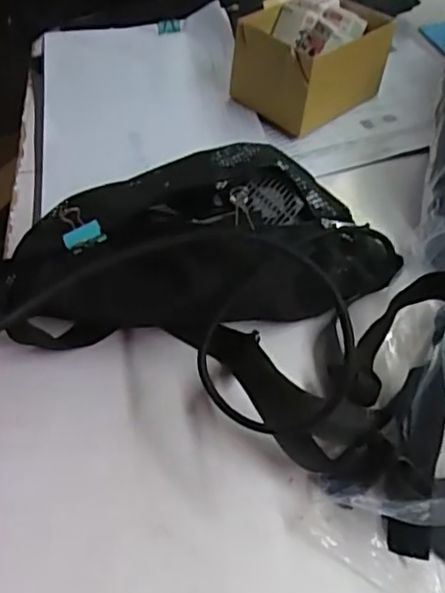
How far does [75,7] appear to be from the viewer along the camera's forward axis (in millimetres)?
861

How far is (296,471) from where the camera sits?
15.83 inches

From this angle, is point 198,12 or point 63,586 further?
point 198,12

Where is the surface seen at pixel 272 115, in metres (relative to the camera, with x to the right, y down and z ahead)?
(0.050, -0.182, 0.629)

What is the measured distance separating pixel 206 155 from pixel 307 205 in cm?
8.8

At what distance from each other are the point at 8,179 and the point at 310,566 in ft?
2.977

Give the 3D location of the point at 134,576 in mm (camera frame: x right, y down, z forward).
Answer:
(-49, 155, 361)

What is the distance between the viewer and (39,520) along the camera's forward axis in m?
0.381

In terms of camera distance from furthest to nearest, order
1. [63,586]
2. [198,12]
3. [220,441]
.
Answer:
[198,12] → [220,441] → [63,586]

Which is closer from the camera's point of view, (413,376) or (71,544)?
(71,544)

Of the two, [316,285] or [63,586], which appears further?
[316,285]

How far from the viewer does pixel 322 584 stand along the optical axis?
361mm

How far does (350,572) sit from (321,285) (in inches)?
7.05

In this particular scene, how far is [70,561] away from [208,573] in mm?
79

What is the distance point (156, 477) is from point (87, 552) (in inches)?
2.28

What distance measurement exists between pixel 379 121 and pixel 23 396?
44.0 cm

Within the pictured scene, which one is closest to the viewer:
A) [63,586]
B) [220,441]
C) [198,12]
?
[63,586]

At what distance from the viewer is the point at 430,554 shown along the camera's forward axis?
0.370 metres

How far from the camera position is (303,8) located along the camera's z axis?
0.643m

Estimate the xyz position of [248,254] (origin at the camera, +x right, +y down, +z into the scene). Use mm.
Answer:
(17, -27, 402)

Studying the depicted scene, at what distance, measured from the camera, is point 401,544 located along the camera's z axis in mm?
375

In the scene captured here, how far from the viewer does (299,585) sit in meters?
0.359

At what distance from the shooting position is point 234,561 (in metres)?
0.365
